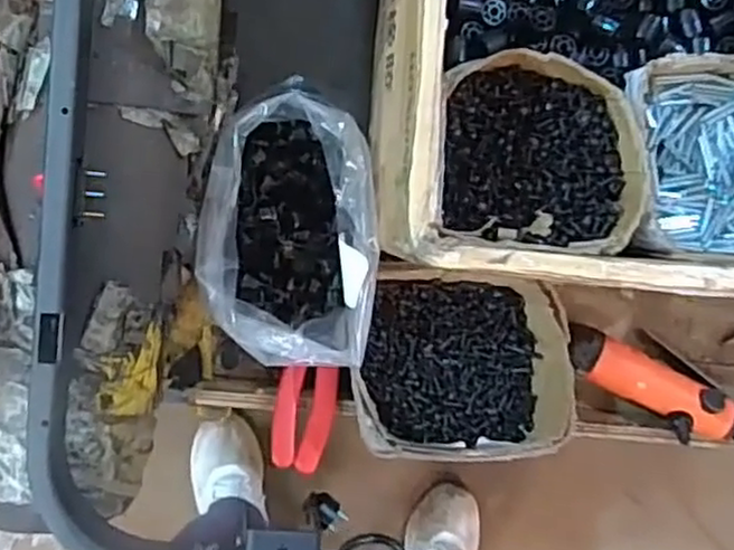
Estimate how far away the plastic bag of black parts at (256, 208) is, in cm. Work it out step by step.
Opposite edges: (297, 80), (262, 366)
True span ≈ 21.0 cm
Span in the image = √((297 − 262)² + (366 − 80)²) = 288 px
Focal length ≈ 780 px
Distance = focal length × true span / span in the image = 780 × 21.0 / 288 = 56.9 cm
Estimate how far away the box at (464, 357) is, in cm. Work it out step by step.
Opposite edges: (352, 379), (574, 379)
True span ≈ 16.9 cm
Span in the image = 574 − 352 = 222 px
Distance = focal length × true span / span in the image = 780 × 16.9 / 222 = 59.4 cm
